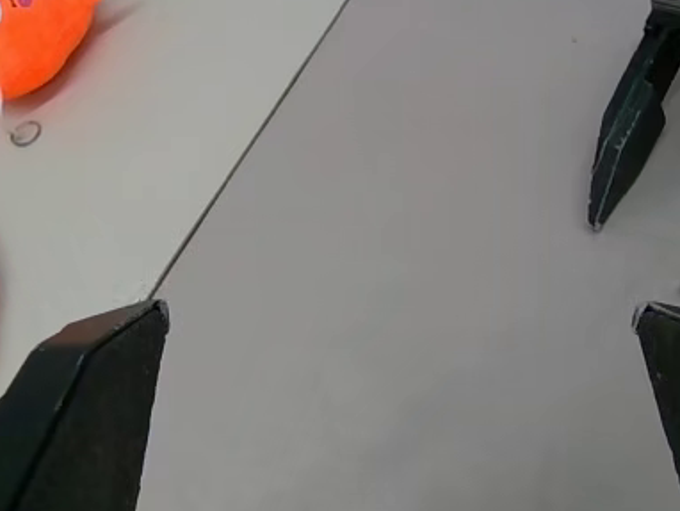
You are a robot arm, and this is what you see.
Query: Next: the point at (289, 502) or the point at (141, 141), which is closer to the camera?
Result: The point at (289, 502).
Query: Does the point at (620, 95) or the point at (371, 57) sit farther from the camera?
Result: The point at (371, 57).
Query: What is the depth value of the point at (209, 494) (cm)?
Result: About 23.5 cm.
